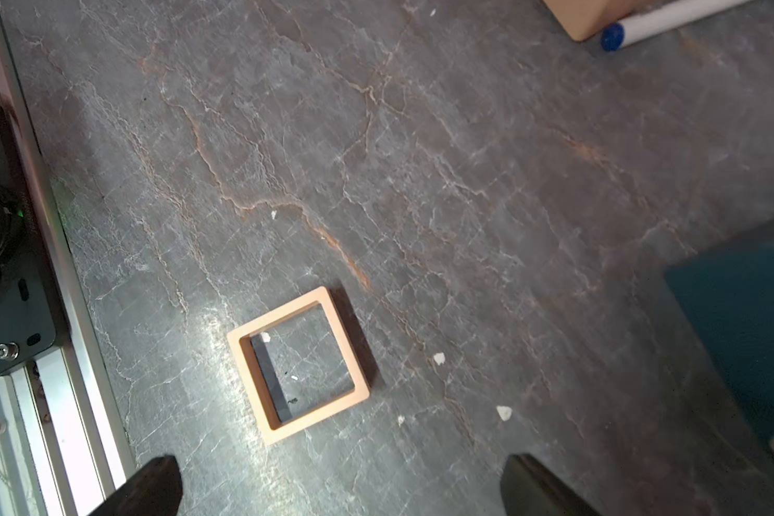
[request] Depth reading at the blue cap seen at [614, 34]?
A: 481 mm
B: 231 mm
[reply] B
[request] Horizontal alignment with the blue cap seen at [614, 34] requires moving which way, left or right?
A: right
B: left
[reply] A
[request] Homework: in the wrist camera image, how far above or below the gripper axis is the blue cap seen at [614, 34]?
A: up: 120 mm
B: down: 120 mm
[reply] A
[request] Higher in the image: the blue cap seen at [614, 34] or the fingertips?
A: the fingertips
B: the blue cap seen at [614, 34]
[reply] B
